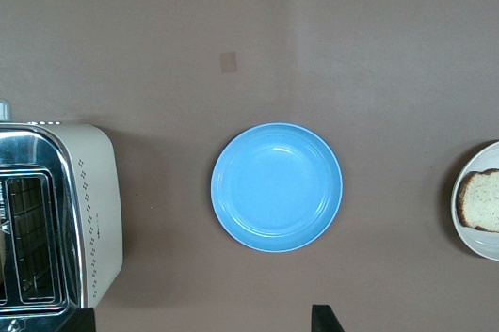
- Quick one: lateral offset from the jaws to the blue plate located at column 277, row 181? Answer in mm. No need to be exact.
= right 84
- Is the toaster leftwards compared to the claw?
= Yes.
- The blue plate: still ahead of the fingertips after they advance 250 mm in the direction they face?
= Yes.
